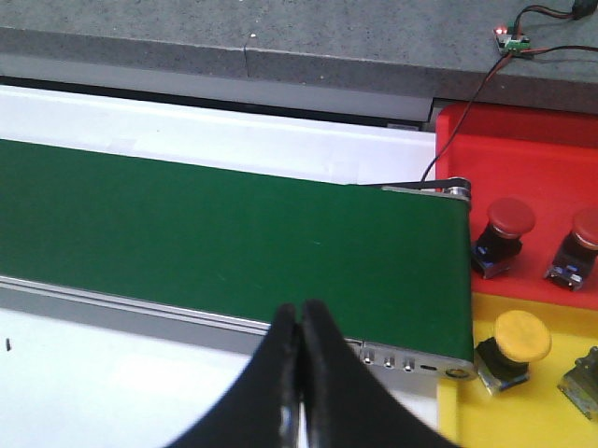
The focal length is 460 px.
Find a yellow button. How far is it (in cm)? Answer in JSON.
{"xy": [521, 335], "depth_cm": 32.1}
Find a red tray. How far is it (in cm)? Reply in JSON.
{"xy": [533, 156], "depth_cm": 53.3}
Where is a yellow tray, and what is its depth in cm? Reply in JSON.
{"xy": [533, 414], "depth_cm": 35.8}
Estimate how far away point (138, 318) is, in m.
0.423
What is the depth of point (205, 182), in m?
0.431
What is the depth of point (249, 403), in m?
0.072
